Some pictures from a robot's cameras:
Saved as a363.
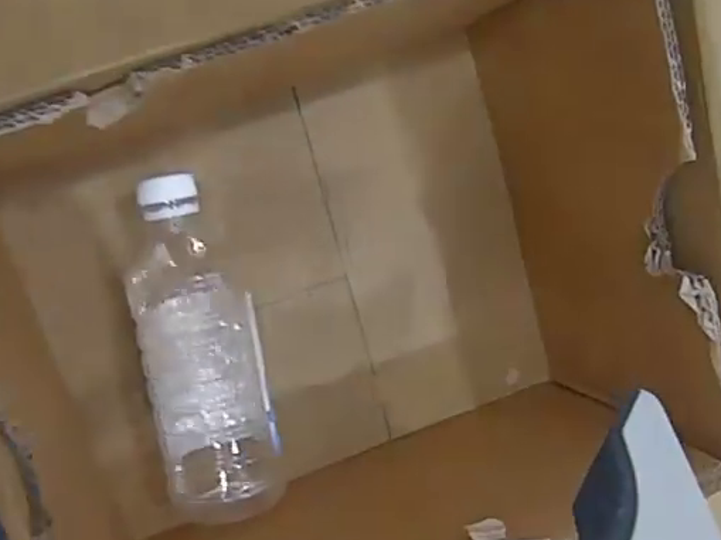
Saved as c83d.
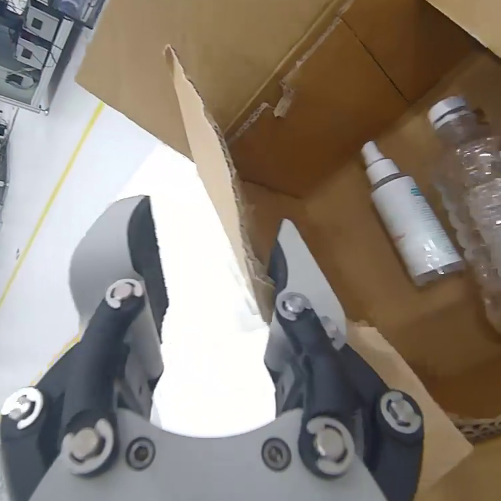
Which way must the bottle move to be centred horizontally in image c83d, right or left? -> left
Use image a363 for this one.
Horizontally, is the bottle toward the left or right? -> left
